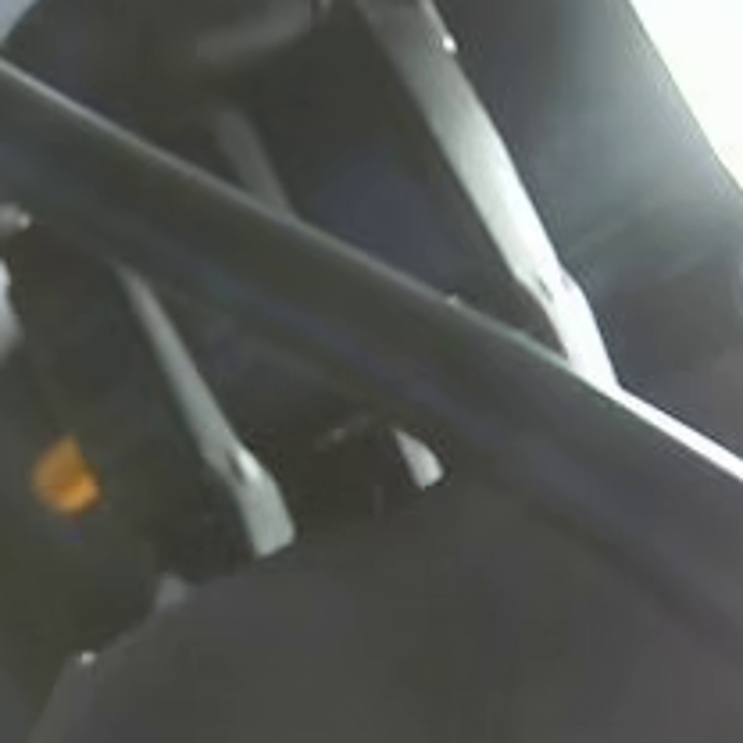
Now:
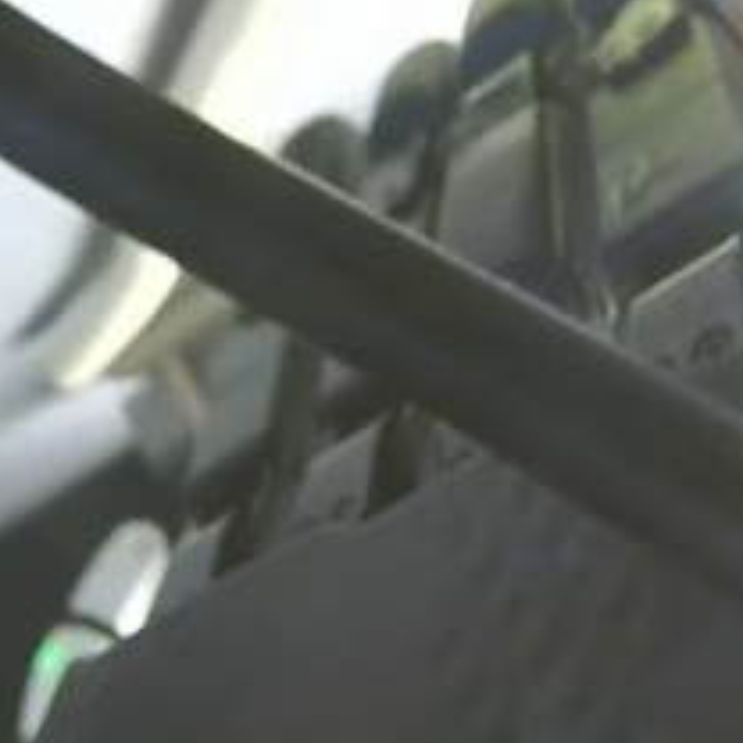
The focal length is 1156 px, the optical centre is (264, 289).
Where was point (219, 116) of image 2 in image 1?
out of view
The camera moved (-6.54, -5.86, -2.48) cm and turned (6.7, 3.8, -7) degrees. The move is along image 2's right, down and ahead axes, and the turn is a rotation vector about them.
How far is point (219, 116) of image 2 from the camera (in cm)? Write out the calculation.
In image 1: out of view, so can't triangulate
Estimated depth ~ 28.4 cm
